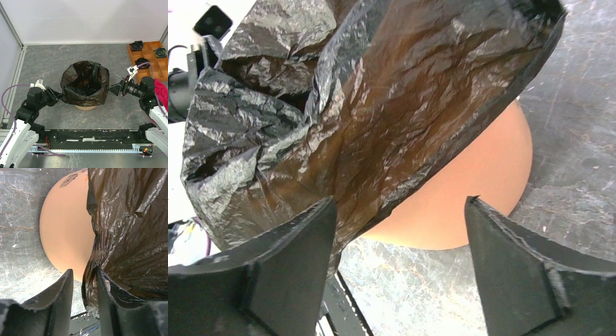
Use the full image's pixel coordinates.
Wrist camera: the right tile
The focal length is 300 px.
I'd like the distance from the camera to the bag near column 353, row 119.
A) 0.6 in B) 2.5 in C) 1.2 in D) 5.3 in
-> D) 5.3 in
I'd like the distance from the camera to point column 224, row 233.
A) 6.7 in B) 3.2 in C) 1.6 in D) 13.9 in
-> A) 6.7 in
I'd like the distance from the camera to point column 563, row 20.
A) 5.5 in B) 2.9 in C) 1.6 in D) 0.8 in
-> A) 5.5 in
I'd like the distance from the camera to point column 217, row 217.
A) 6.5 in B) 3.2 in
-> A) 6.5 in
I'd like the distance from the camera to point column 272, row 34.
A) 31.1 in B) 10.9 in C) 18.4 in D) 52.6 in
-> B) 10.9 in
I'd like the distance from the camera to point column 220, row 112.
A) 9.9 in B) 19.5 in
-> A) 9.9 in
